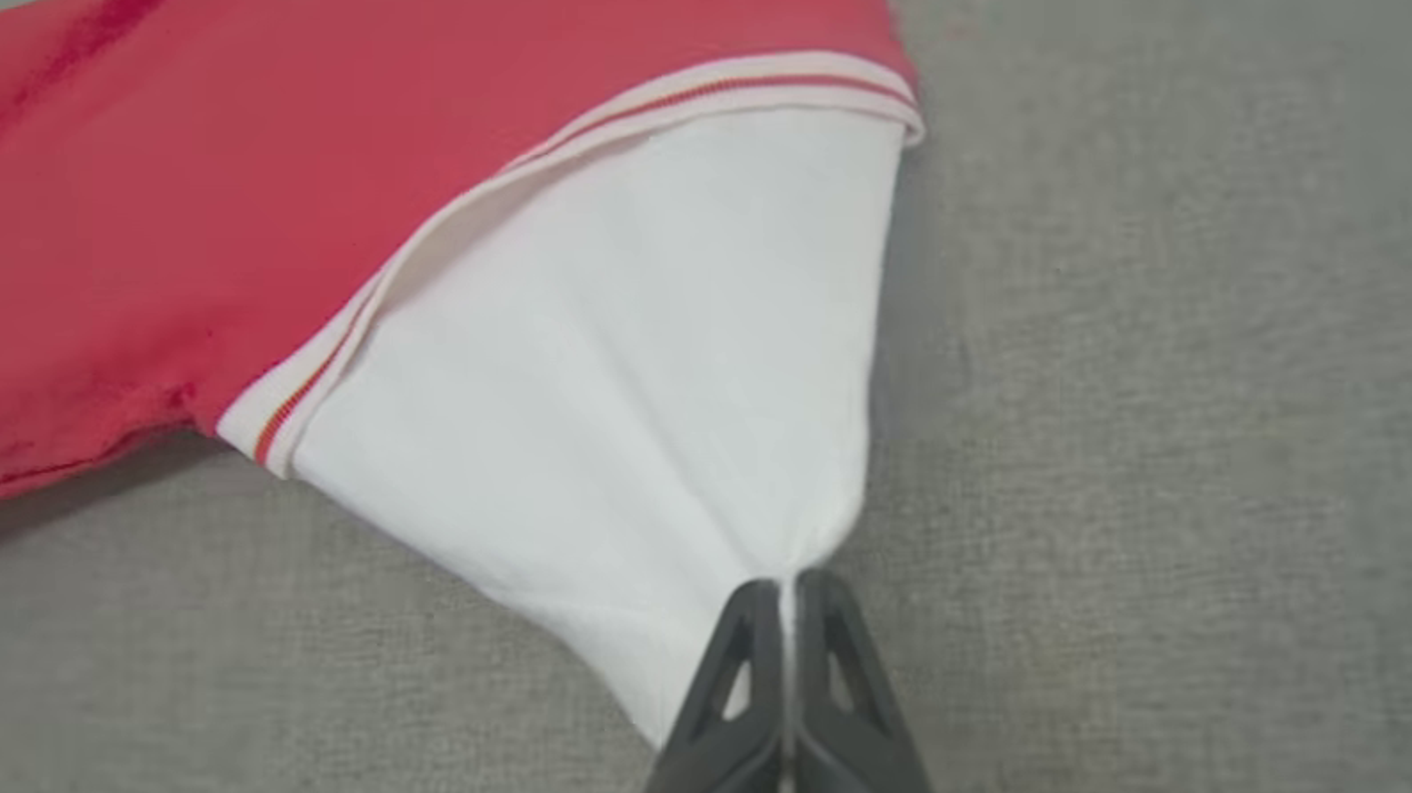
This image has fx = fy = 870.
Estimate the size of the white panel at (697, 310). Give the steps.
Actual size ≈ 10.9 cm
Edges: (484, 593), (847, 112)
Size in pixels = √((847 - 484)² + (593 - 112)²) = 603 px
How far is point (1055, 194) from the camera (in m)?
0.156
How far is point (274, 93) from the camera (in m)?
0.231
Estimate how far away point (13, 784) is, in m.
0.188
